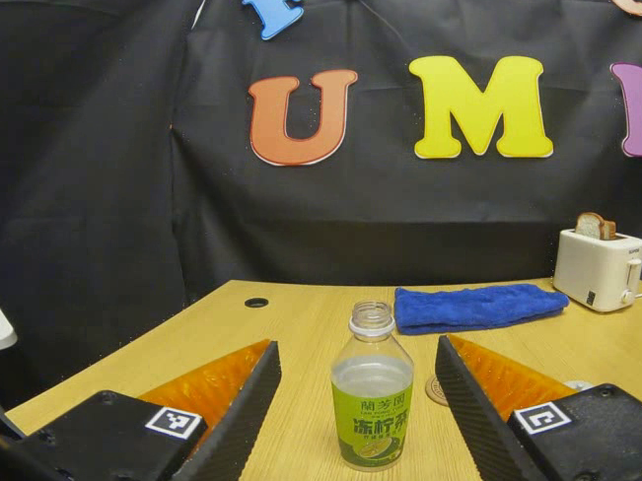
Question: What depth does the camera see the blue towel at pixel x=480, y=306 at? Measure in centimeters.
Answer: 49.5 cm

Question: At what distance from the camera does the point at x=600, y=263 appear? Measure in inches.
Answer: 16.6 in

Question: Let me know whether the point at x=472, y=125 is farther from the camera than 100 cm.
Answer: no

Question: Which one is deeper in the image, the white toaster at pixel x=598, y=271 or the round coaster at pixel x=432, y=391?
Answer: the white toaster

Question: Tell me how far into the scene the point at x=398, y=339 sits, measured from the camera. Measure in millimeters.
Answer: 451 mm

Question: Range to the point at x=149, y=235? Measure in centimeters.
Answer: 77.8 cm

